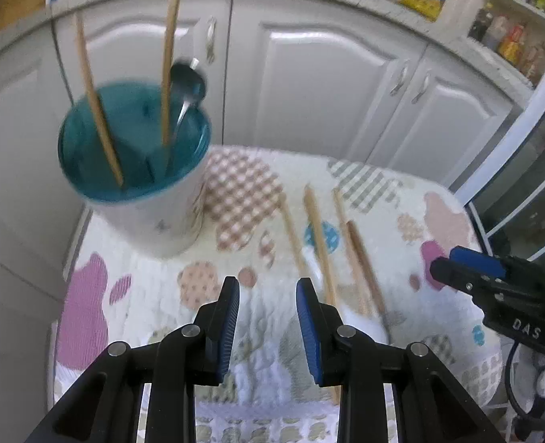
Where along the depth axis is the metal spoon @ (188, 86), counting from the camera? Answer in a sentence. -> In camera coordinates, the metal spoon @ (188, 86) has a depth of 17 cm.
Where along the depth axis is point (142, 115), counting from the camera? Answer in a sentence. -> In camera coordinates, point (142, 115) has a depth of 19 cm.
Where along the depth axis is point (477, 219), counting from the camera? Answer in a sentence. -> In camera coordinates, point (477, 219) has a depth of 72 cm.
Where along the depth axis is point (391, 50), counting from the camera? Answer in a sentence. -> In camera coordinates, point (391, 50) has a depth of 42 cm.
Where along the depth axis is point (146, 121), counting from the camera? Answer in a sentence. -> In camera coordinates, point (146, 121) has a depth of 19 cm.
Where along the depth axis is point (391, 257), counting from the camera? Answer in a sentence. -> In camera coordinates, point (391, 257) has a depth of 28 cm.
